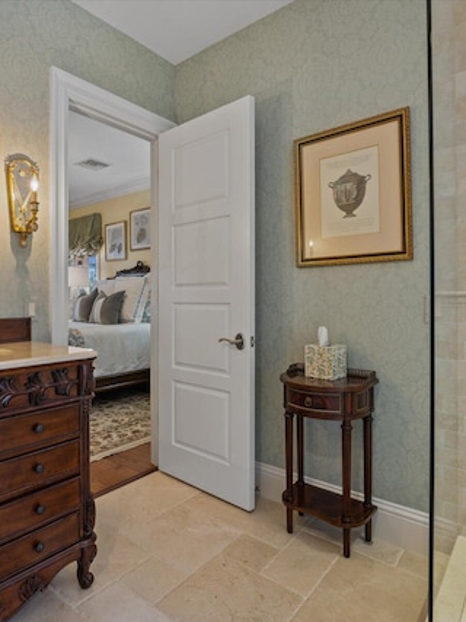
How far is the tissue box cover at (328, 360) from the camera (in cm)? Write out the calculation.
Edges: (303, 362), (347, 362)
Physical span: about 22.4 cm
Span in the image = 347 - 303 = 44 px
Focal length: about 410 px
Depth = focal length * physical span / span in the image = 410 * 22.4 / 44 = 208.7 cm
